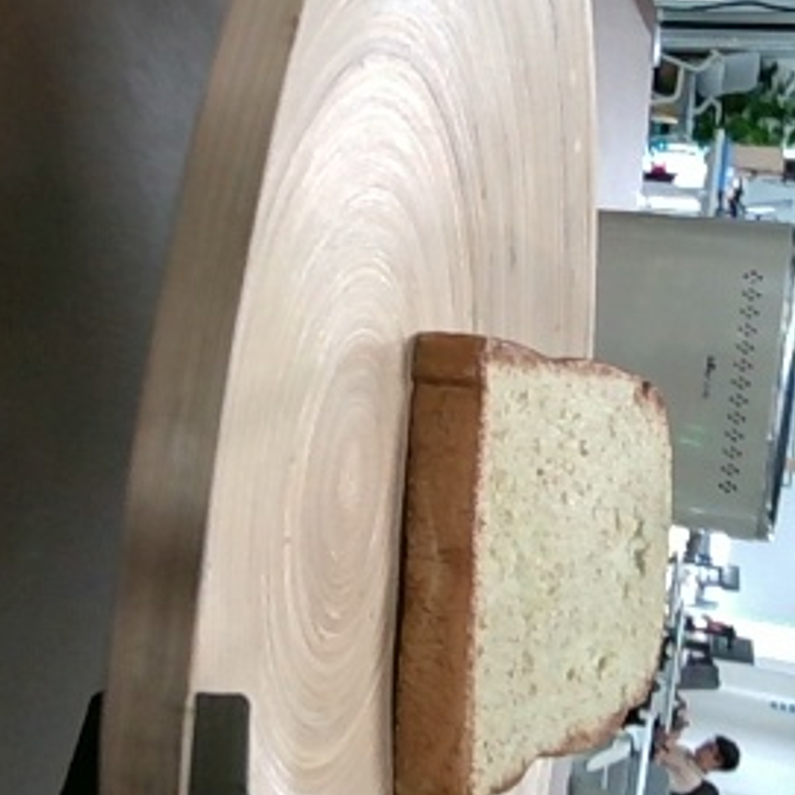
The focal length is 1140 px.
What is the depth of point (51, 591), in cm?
25.3
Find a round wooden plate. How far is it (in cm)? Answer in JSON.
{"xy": [391, 183], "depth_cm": 22.0}
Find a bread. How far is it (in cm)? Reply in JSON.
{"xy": [535, 500], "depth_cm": 26.4}
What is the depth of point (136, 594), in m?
0.102
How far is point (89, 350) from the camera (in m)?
0.256
